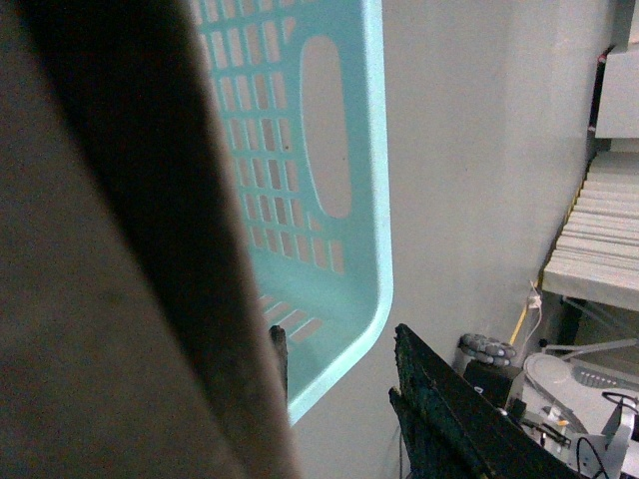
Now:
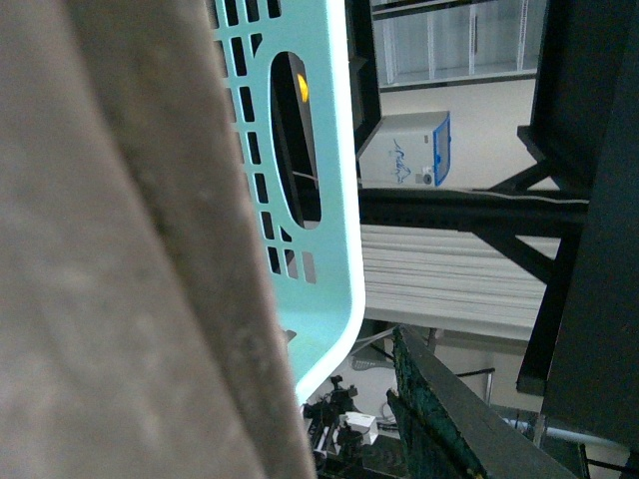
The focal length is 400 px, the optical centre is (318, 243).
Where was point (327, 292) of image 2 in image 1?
moved
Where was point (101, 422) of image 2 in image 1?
out of view
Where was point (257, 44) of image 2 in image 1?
moved
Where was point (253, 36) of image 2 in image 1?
moved
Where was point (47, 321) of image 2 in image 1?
out of view
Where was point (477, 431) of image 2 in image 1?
on the gripper
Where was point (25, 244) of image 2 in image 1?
out of view
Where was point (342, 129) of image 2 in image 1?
moved
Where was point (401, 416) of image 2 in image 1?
on the gripper
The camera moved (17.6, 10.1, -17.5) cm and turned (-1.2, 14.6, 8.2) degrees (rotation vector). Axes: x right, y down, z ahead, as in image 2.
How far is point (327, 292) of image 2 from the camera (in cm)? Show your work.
Same point in image 1: it moved, so can't triangulate
Estimated depth ≈ 27.3 cm
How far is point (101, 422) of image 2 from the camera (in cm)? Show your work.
Same point in image 1: out of view, so can't triangulate
Estimated depth ≈ 7.9 cm
